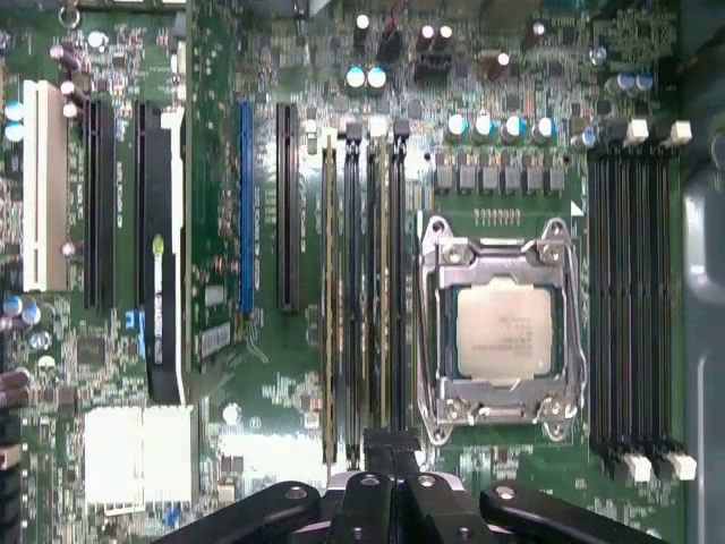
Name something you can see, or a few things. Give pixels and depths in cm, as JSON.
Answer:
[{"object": "processor socket", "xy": [504, 329], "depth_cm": 19.9}]

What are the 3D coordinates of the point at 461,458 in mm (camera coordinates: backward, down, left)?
(-205, 82, -46)

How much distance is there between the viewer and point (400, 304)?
20.3cm

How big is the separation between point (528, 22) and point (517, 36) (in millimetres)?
11

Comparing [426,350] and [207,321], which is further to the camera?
[426,350]

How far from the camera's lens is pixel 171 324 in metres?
0.13

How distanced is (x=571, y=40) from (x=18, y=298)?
0.897 ft

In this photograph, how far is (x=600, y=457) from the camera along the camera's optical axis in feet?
0.69

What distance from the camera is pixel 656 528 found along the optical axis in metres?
0.21

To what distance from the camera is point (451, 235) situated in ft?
0.67

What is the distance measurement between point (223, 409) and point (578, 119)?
0.688 ft

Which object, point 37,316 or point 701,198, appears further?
point 701,198

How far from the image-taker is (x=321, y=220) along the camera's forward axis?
20.1 cm

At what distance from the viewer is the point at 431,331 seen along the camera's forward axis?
0.660 feet

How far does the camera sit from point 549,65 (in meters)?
0.21

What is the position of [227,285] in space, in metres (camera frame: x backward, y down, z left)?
(-0.167, 0.002, 0.050)

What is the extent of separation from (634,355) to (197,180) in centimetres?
20.3
